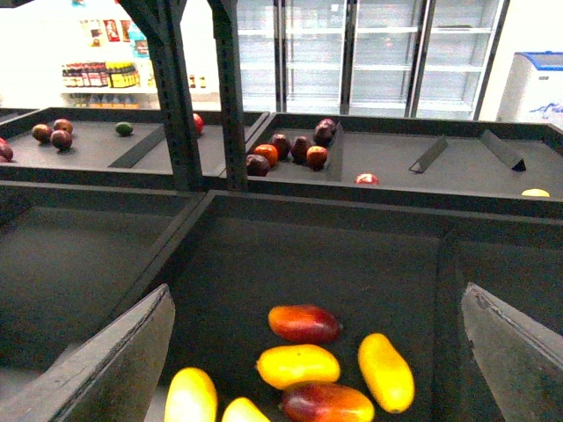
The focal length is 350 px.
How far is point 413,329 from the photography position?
2.007 feet

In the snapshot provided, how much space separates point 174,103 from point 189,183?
0.214m

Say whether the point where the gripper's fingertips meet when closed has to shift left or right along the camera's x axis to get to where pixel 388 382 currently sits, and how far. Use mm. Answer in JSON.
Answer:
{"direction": "right", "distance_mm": 137}

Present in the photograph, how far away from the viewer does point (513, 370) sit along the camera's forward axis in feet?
0.257

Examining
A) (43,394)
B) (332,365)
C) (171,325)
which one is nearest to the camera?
(43,394)

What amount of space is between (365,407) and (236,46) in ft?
2.493

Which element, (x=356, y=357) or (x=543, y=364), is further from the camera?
(x=356, y=357)

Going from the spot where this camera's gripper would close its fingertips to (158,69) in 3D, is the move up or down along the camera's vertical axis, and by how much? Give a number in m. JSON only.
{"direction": "up", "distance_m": 0.348}

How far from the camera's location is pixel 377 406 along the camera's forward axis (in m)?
0.489

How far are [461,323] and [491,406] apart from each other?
0.020 meters

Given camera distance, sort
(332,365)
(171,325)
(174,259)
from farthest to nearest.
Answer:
(174,259) → (332,365) → (171,325)

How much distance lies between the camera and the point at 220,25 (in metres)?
0.774

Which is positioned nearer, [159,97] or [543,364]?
[543,364]

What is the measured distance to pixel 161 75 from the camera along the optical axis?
0.787m

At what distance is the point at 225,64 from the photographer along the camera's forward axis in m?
0.814

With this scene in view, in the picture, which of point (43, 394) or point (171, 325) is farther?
point (171, 325)

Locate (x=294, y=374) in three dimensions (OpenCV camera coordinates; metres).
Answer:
(0.017, 0.225, 0.491)

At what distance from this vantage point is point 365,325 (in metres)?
0.621

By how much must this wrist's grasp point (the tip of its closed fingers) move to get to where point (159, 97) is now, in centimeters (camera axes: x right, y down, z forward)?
(-29.6, -30.1, 72.1)

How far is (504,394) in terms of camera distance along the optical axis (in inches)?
3.20

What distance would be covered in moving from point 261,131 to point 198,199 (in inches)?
24.54

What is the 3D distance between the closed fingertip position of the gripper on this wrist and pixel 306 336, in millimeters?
494

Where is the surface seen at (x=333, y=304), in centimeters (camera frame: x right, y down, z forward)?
(10.0, 17.2, 67.2)

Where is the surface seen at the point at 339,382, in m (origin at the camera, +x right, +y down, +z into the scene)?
(0.085, 0.251, 0.520)

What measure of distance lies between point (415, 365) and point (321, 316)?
0.163 m

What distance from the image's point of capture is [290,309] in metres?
0.598
